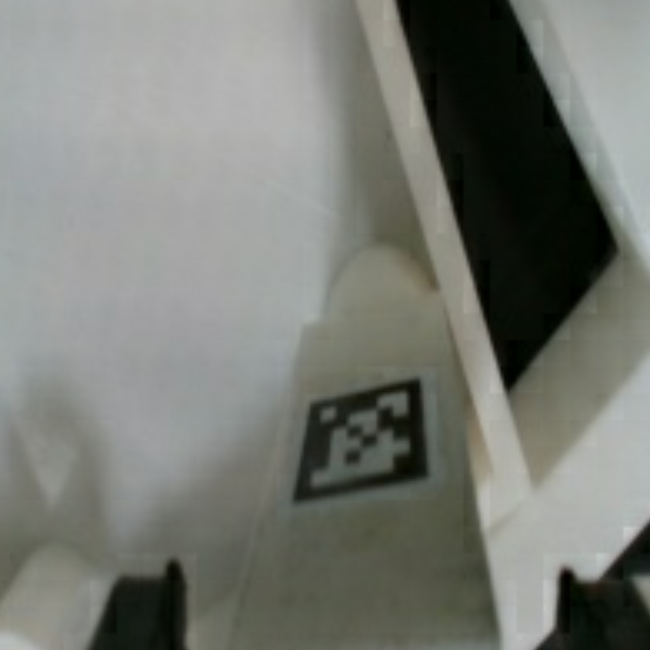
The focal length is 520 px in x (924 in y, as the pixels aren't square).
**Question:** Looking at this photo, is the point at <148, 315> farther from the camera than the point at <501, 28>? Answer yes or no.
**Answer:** Yes.

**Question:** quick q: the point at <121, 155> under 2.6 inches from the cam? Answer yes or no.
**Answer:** No.

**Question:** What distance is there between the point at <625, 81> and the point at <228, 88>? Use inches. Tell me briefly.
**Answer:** roughly 3.6 inches

